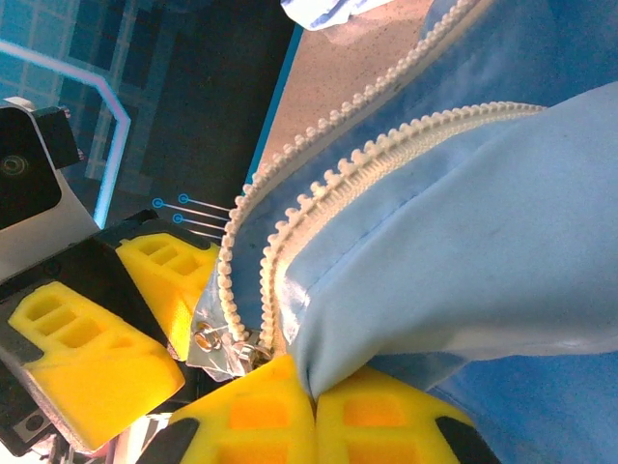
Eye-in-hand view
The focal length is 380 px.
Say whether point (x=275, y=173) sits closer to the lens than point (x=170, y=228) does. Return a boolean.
true
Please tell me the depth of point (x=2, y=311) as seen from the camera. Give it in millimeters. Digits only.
125
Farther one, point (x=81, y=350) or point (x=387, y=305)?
point (x=81, y=350)
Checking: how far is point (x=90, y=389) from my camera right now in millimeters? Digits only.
104
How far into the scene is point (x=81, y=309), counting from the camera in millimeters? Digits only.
122
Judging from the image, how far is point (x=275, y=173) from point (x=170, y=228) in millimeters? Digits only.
77
